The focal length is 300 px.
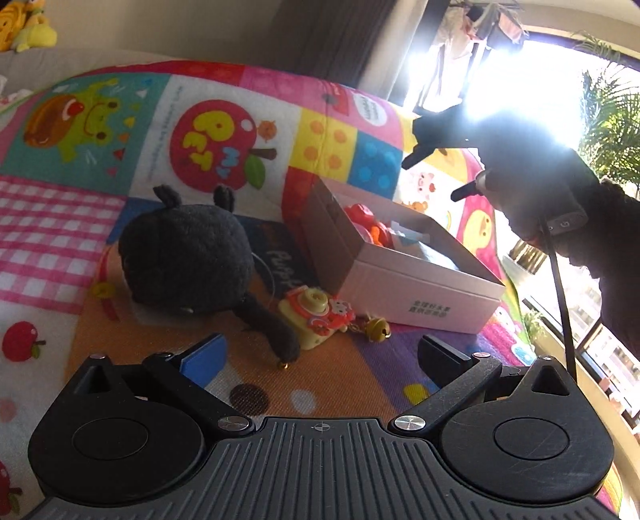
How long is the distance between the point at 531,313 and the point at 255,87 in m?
1.915

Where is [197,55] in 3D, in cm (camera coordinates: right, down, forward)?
(-47.9, -80.9, 87.7)

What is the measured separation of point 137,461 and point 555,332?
2.242 metres

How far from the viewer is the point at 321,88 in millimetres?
437

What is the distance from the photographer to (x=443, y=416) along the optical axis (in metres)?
0.065

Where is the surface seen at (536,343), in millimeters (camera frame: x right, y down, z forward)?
(1399, 515, 1526)

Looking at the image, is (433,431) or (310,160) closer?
(433,431)

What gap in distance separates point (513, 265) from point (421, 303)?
1596 millimetres

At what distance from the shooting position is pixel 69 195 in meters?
0.233

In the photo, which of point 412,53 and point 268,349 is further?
point 412,53

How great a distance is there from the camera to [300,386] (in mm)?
172

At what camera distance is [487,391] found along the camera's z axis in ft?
0.261

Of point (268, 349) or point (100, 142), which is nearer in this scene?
point (268, 349)

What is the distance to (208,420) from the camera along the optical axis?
0.062 m

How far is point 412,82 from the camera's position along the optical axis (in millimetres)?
702

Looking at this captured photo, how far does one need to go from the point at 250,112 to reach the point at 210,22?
0.919 meters

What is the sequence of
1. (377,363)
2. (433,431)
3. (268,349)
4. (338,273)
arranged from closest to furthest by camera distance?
1. (433,431)
2. (268,349)
3. (377,363)
4. (338,273)

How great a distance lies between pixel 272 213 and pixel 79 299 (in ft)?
0.891

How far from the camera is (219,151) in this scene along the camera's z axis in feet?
1.152

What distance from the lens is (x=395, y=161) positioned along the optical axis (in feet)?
1.602

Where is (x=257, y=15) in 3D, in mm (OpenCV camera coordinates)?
(-253, -992, 867)

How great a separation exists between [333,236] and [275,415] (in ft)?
0.565

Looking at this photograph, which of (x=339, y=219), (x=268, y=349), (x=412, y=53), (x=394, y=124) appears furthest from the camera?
(x=412, y=53)
